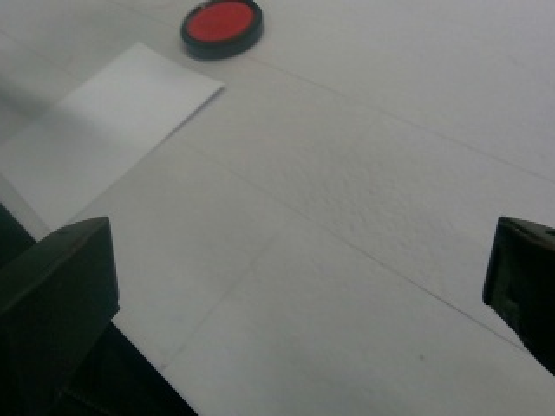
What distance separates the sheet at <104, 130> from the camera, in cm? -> Estimated at 27 centimeters.
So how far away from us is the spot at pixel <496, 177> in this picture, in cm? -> 21 centimeters.
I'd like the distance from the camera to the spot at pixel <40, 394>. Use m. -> Roughly 0.06 meters.
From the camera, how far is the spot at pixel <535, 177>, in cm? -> Roughly 21 centimeters from the viewpoint.
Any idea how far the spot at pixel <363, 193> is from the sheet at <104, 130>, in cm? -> My estimate is 19 centimeters.
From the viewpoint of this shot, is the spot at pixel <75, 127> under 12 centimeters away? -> No
